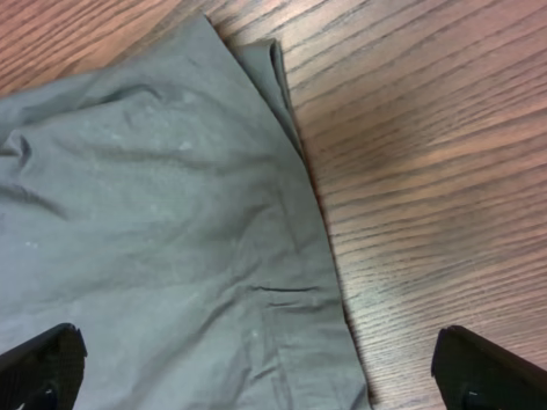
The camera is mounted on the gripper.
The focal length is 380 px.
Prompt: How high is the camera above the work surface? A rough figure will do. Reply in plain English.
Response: It's 8 inches up.

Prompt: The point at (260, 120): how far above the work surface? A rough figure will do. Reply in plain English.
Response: Its height is 0 inches.

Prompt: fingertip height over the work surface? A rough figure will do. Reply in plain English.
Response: The drop is 5 inches.

